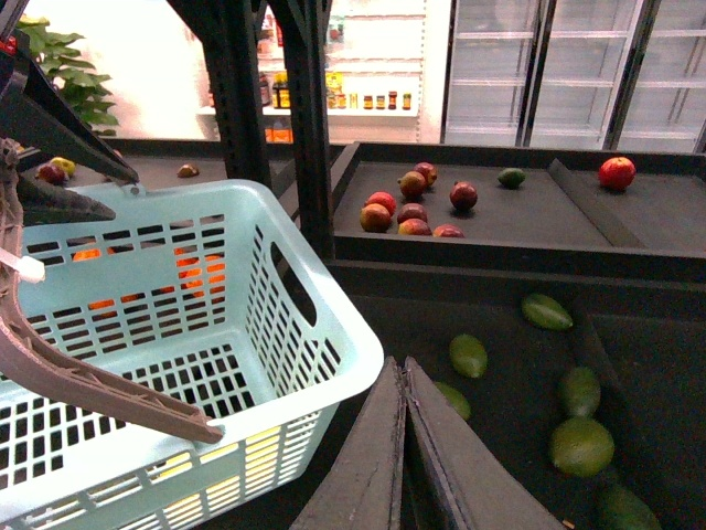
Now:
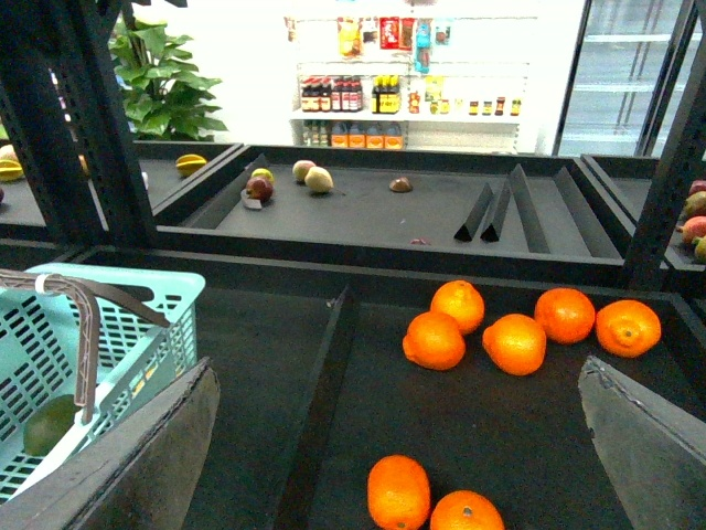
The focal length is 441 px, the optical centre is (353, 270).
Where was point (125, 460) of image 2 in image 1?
on the gripper
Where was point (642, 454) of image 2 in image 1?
on the gripper
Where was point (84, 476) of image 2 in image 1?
on the gripper
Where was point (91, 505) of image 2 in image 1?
on the gripper
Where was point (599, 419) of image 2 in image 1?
on the gripper
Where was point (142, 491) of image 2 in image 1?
on the gripper
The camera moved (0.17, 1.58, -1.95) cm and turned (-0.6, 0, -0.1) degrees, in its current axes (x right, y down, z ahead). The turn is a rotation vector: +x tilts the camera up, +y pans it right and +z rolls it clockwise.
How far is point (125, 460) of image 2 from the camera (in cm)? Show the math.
In image 1: it moves with the camera, so can't triangulate
Depth by eye: about 6.8 cm
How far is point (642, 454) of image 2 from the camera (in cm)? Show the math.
In image 1: it moves with the camera, so can't triangulate
Depth by eye: about 8.0 cm
